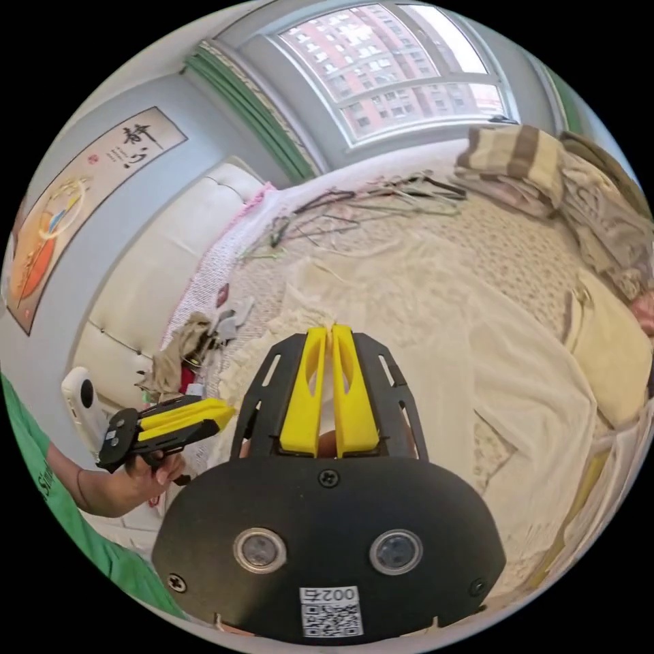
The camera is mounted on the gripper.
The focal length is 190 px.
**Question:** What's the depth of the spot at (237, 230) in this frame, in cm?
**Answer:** about 124.3 centimetres

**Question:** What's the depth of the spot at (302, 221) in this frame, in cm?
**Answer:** about 93.6 centimetres

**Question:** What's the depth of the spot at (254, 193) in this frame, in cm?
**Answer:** about 137.7 centimetres

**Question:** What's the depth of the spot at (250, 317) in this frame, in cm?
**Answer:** about 73.1 centimetres

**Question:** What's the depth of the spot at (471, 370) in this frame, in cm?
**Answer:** about 28.1 centimetres

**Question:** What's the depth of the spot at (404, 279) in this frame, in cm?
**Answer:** about 45.4 centimetres

